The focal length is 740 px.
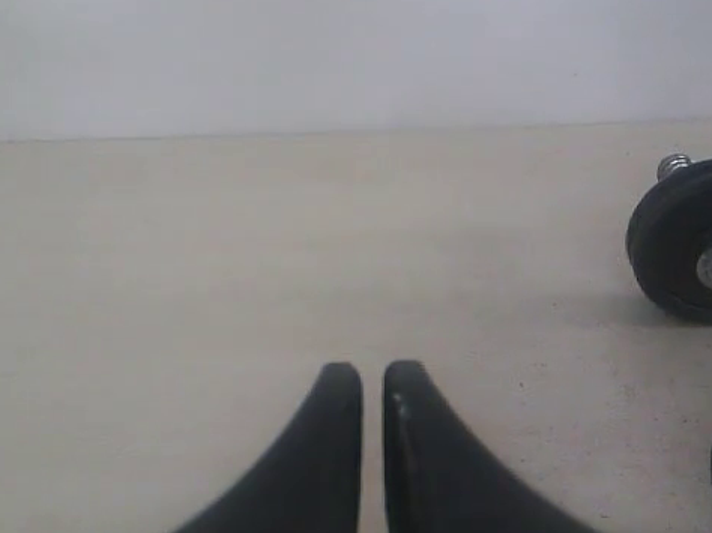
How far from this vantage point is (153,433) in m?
0.36

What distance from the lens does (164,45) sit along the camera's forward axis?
580mm

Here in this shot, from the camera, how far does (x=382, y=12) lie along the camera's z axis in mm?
567

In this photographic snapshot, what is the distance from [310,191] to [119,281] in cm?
15.3

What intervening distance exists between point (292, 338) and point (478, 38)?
1.011 feet

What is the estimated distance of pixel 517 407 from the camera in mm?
357

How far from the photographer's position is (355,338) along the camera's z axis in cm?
40.4

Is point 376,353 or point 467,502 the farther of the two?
point 376,353

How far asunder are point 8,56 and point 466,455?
0.61 m

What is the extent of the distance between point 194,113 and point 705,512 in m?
0.47

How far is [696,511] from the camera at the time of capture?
0.995 ft

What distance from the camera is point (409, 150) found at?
1.932 feet

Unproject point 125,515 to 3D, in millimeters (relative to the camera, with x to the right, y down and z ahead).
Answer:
(-97, 105, 320)

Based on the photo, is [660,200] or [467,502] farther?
[660,200]

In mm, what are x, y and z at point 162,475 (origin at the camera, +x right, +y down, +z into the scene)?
(-86, 93, 336)

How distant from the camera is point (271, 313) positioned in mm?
426

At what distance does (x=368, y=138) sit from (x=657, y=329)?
29.9cm

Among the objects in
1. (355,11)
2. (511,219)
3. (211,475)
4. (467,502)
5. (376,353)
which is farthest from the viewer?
(355,11)

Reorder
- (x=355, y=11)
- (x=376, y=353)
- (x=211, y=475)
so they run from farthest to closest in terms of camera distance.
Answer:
1. (x=355, y=11)
2. (x=376, y=353)
3. (x=211, y=475)

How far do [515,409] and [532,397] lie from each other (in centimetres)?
1.2

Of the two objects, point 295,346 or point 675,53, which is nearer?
point 295,346

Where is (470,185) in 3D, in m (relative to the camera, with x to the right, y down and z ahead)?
(0.084, -0.059, 0.538)

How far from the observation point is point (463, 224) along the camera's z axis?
49.4 centimetres
